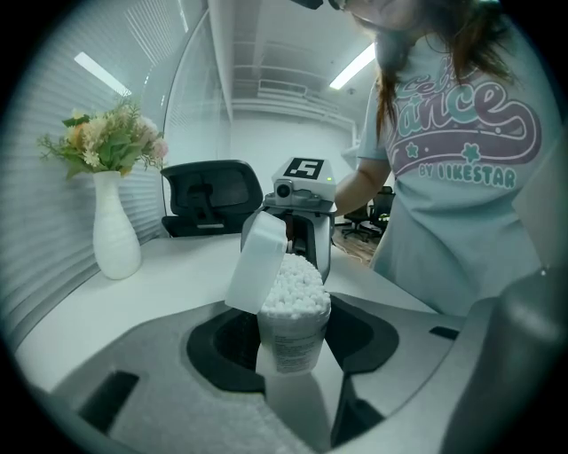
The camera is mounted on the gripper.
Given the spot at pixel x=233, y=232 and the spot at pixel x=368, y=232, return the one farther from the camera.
The spot at pixel x=368, y=232.

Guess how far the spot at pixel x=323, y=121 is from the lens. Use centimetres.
Approx. 270.0 centimeters.

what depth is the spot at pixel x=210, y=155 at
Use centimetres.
Approx. 113.7 centimeters.

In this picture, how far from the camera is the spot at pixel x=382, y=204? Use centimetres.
Approx. 255.2 centimeters.

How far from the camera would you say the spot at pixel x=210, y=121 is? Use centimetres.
Approx. 100.7 centimeters.

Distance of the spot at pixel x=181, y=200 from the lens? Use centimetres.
Approx. 36.2 centimeters.

